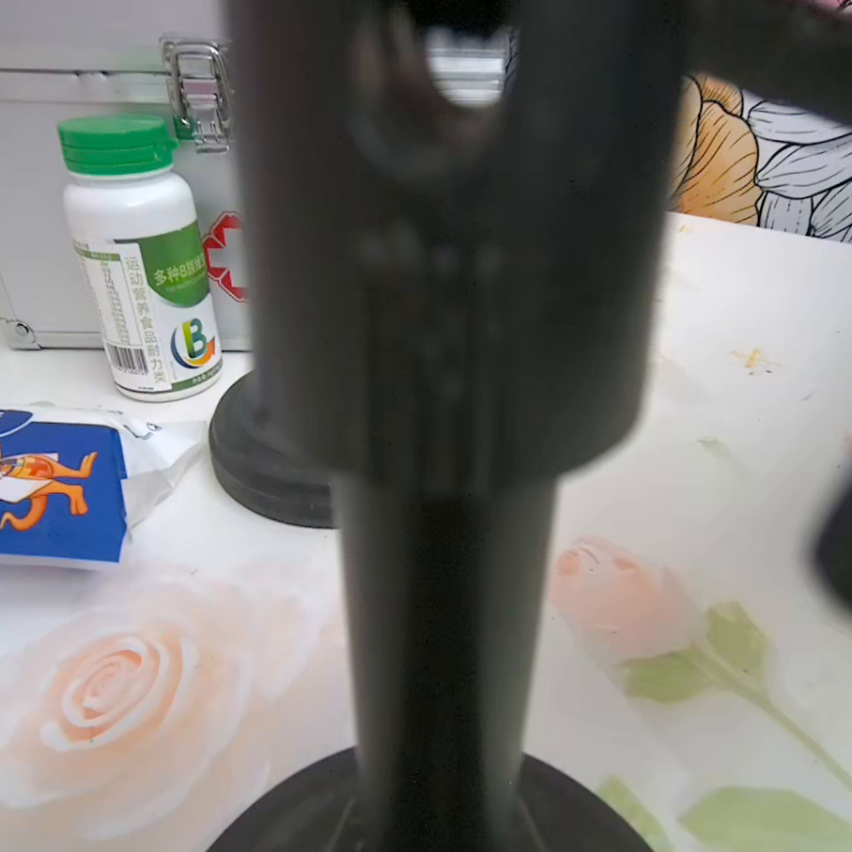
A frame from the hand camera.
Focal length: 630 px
[request] Can you estimate how wide the bottle actually is?
[reply] Around 5.0 centimeters across.
[request] How much is the distance from the bottle near (131, 210) to the green cap near (106, 145)?
[reply] Around 2.4 centimeters.
